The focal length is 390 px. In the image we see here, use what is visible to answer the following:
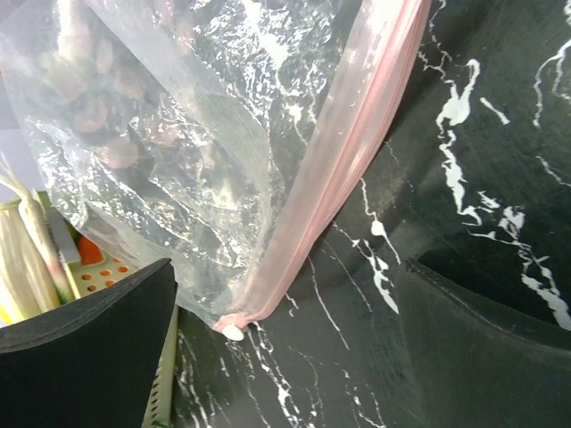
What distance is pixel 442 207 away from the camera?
0.136 metres

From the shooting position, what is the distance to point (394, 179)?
150 millimetres

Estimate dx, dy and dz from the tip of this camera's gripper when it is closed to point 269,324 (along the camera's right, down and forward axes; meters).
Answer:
(-0.010, 0.049, 0.096)

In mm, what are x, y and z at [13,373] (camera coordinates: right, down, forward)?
(-38, 22, 54)

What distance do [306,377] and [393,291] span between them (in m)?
0.118

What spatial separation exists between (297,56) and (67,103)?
0.581 feet

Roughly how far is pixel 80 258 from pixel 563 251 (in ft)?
1.151

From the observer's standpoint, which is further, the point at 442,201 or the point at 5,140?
the point at 5,140

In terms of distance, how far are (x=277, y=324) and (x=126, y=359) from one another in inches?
6.12

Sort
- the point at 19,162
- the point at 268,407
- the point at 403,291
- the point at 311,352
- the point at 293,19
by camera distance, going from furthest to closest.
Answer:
the point at 19,162
the point at 268,407
the point at 311,352
the point at 293,19
the point at 403,291

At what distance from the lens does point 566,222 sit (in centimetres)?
10.7

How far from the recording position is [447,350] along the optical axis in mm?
86

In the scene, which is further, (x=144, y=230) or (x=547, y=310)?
(x=144, y=230)

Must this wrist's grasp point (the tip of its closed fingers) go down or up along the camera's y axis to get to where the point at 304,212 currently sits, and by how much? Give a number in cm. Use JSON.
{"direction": "up", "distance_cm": 2.1}

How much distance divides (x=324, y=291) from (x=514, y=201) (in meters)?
0.103

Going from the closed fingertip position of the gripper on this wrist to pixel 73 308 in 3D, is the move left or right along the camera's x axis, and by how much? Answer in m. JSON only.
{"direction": "left", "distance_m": 0.051}

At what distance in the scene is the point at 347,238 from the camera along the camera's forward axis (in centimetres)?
17.6

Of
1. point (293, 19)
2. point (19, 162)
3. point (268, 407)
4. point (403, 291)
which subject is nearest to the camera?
point (403, 291)

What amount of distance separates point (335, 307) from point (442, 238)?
2.86 inches

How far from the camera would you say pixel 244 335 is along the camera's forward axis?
27.6 centimetres

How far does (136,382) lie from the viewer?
0.097m

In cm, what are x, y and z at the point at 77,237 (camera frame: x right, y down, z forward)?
(-19.3, 2.2, 35.7)

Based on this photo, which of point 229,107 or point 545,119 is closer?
point 545,119

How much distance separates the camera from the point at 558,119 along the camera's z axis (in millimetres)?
104

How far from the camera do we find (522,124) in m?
0.111

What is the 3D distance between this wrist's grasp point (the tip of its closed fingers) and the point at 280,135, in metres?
0.080

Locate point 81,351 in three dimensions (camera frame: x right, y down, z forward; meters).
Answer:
(-0.038, 0.026, 0.071)
